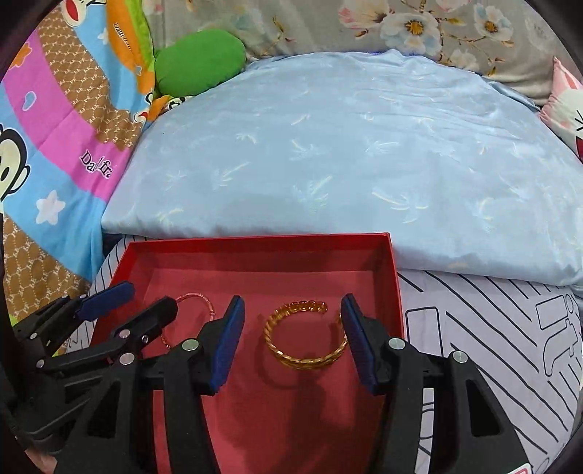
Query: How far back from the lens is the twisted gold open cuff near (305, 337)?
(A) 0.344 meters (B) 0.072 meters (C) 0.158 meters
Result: (C)
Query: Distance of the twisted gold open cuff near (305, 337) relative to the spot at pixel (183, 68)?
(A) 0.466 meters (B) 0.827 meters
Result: (B)
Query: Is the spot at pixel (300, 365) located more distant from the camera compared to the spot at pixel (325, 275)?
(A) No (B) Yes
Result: (A)
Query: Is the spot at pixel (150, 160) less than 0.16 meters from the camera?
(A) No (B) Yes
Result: (A)
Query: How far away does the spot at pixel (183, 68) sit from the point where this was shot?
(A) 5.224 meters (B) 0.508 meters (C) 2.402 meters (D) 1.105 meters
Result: (B)
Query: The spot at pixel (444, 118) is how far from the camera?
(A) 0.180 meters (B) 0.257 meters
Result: (B)
